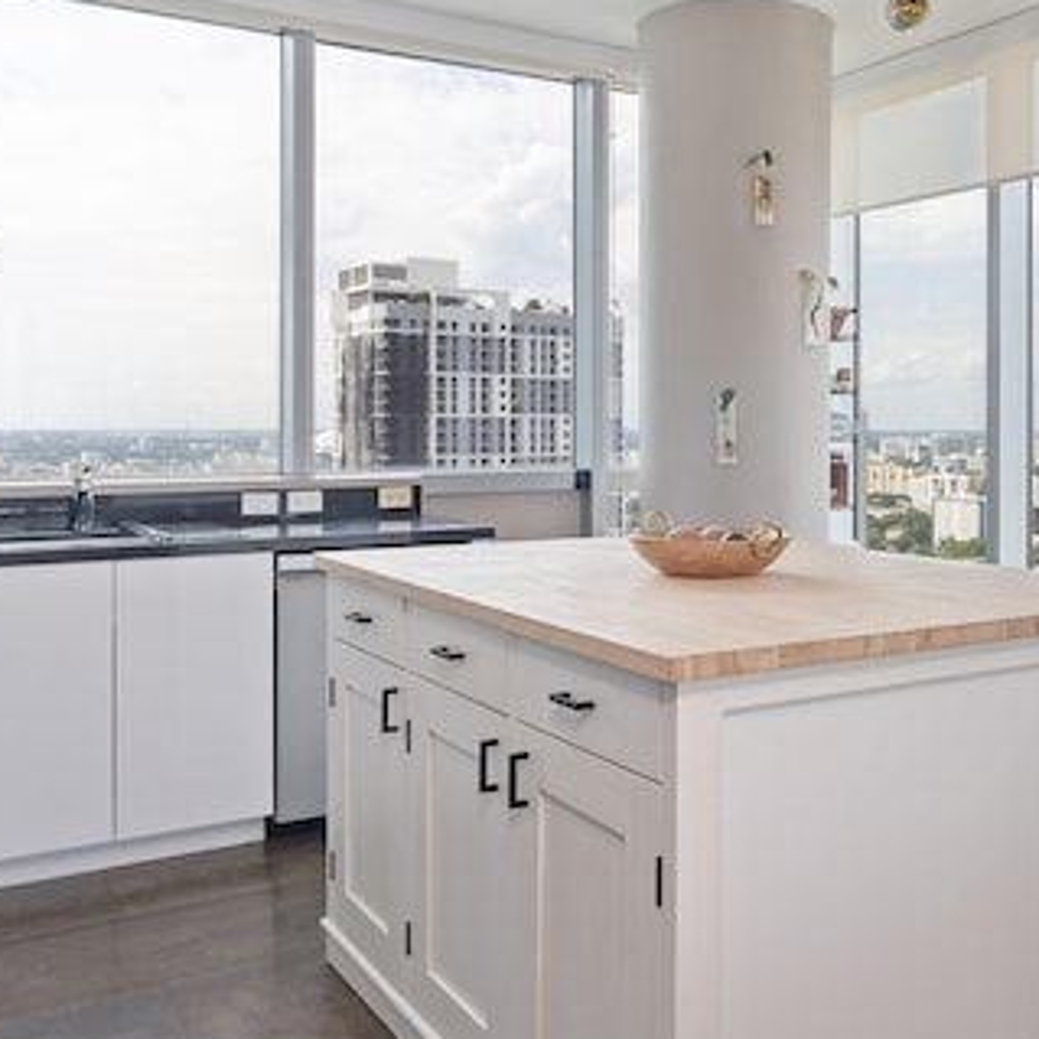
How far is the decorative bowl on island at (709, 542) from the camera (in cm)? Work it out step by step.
Opposite edges: (629, 537), (784, 551)
Physical size ≈ 29.5 cm
Size in pixels = √((784 − 629)² + (551 − 537)²) = 156 px
Focal length ≈ 1290 px
Distance from the camera = focal length × physical size / size in pixels = 1290 × 29.5 / 156 = 243.9 cm
